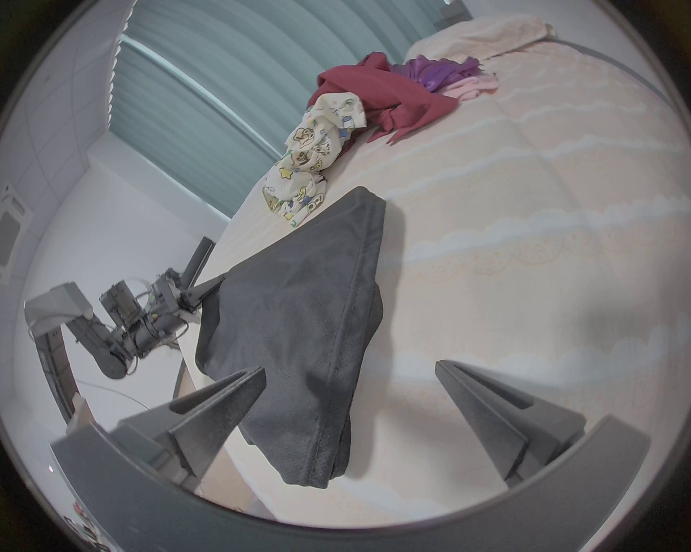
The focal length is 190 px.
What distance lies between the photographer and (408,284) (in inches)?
4.77

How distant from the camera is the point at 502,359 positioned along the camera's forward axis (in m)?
0.067

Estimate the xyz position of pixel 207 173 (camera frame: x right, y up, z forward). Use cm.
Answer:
(-168.3, 126.3, 178.2)

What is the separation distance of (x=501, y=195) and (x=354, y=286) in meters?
0.122

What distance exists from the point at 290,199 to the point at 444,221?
25.1cm

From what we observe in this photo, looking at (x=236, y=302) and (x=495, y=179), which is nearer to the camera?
(x=495, y=179)

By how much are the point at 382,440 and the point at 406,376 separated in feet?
0.131

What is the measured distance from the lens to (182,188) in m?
1.968

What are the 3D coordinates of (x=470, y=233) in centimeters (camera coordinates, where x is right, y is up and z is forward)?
(8.2, 2.8, 10.7)

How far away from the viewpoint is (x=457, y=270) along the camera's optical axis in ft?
0.338

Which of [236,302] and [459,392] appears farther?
[236,302]

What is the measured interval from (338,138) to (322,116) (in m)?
0.050

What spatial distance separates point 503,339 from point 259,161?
7.152 feet

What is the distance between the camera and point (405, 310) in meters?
0.114

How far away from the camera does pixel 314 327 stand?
112 millimetres

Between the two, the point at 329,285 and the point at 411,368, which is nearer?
the point at 411,368

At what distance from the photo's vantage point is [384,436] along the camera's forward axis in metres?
0.082

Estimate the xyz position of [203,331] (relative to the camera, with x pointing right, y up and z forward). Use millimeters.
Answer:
(-227, -89, 249)

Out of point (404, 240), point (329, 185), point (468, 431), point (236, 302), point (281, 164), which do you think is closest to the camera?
point (468, 431)

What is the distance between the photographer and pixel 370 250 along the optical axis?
121mm

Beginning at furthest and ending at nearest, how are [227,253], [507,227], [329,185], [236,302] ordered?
[227,253], [329,185], [236,302], [507,227]

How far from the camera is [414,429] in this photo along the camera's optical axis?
0.249 ft

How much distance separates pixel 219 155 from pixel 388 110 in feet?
7.264
